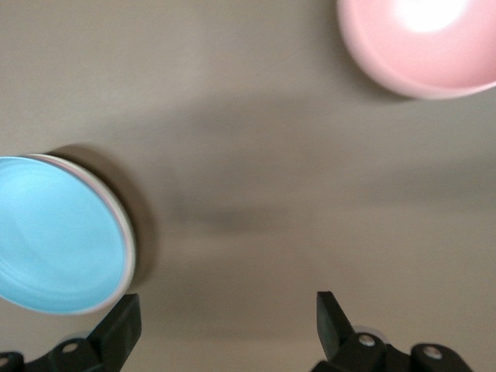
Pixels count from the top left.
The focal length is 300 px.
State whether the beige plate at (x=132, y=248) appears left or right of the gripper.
left
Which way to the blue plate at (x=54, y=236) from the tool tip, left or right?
left
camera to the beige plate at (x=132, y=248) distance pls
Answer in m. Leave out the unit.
0.304
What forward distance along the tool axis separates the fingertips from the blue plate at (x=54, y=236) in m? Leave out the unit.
0.164
